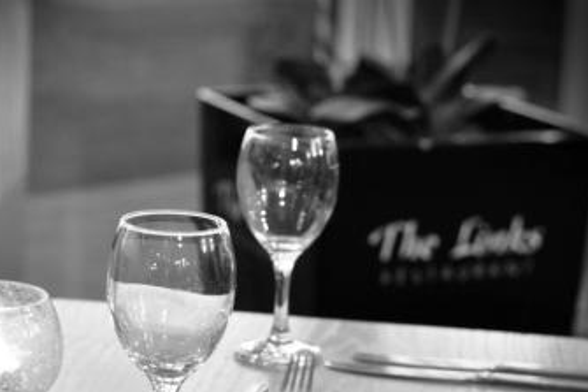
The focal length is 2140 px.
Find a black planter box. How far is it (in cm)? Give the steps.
Pixel: (429, 222)
Opposite edges: (204, 208), (583, 232)
Apparent size = √((583 − 204)² + (232 − 208)²) = 380 px
True size ≈ 41.9 cm
Depth = focal length × true size ÷ apparent size = 2140 × 41.9 ÷ 380 = 236.0 cm
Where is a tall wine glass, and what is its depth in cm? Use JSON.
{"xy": [167, 334], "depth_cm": 114.4}
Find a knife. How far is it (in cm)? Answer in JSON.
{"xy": [480, 378], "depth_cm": 142.6}
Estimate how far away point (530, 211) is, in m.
2.368
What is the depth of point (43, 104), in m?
3.043
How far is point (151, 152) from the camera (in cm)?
329.2
